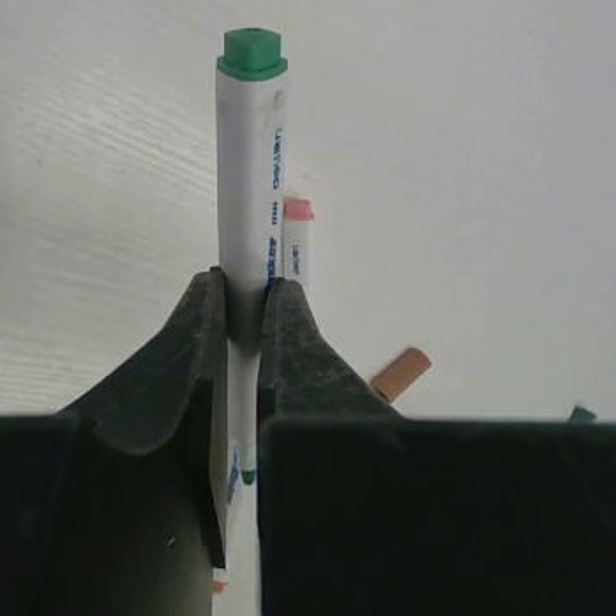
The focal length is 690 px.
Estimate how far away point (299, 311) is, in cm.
11.9
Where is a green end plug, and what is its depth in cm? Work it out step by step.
Position in the image: (251, 52)
Edge pixels: (221, 54), (281, 54)
Size in pixels = 281 - 221 = 60 px
Real size ≈ 1.1 cm
Distance = focal length · real size / size in pixels = 690 · 1.1 / 60 = 12.7 cm
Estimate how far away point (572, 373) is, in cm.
42.4
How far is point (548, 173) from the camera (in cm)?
37.5
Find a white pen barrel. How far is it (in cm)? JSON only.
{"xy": [247, 198], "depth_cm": 13.1}
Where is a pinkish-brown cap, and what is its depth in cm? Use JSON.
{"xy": [403, 373], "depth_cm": 32.7}
